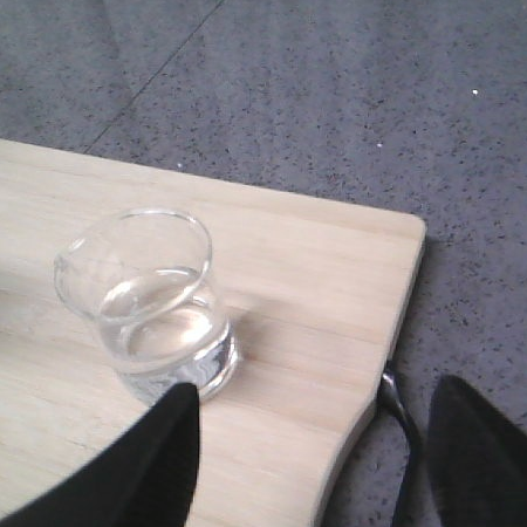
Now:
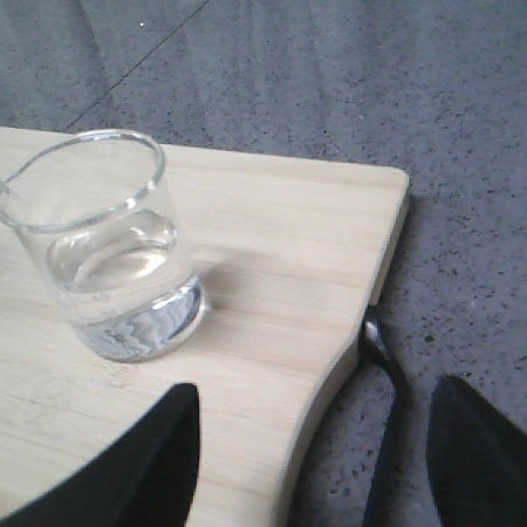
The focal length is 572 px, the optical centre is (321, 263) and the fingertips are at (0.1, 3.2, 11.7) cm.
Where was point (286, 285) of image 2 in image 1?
[310, 337]
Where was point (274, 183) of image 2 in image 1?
[299, 226]
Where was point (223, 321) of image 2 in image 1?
[253, 372]
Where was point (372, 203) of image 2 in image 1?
[392, 253]
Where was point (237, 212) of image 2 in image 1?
[264, 256]
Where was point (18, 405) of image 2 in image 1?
[72, 449]
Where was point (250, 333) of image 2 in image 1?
[278, 386]
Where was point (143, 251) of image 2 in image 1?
[186, 309]
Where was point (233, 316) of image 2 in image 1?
[263, 368]
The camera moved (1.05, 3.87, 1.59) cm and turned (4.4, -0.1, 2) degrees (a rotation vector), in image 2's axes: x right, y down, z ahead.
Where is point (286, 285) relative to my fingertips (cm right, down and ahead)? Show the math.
Same point in image 1: (310, 337)
Lens distortion: small
Without the rotation = (310, 337) rotated by (-4.4, 0.1, -2) degrees = (314, 383)
Parallax in y = 383 - 285 = 98 px
Pixels from centre = 383 - 263 = 120 px
Depth = (focal length * move down - pixels from centre * move ahead) / parallax = (572 * 3.87 - 120 * 1.59) / 98 = (2213.64 - 190.8) / 98 = 2022.84 / 98 = 20.6 cm
Right of the camera = (x - centre x) * depth / focal length = (286 - 321) * 20.6 / 572 = -1.3 cm
Down from the camera = (y - centre y) * depth / focal length = (285 - 263) * 20.6 / 572 = 0.8 cm
Offset = (right, down, depth) - fingertips = (-1.3, 0.8, 20.6) - (0.1, 3.2, 11.7) = (-1.4, -2.4, 8.9) cm
Between the fingers? no
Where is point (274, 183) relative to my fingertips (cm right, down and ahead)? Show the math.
Same point in image 1: (299, 226)
Lens distortion: small
Without the rotation = (299, 226) rotated by (-4.4, 0.1, -2) degrees = (300, 271)
Parallax in y = 271 - 183 = 88 px
Pixels from centre = 271 - 263 = 8 px
Depth = (focal length * move down - pixels from centre * move ahead) / parallax = (572 * 3.87 - 8 * 1.59) / 88 = (2213.64 - 12.72) / 88 = 2200.92 / 88 = 25.0 cm
Right of the camera = (x - centre x) * depth / focal length = (274 - 321) * 25.0 / 572 = -2.1 cm
Down from the camera = (y - centre y) * depth / focal length = (183 - 263) * 25.0 / 572 = -3.5 cm
Offset = (right, down, depth) - fingertips = (-2.1, -3.5, 25.0) - (0.1, 3.2, 11.7) = (-2.2, -6.7, 13.3) cm
Between the fingers? no
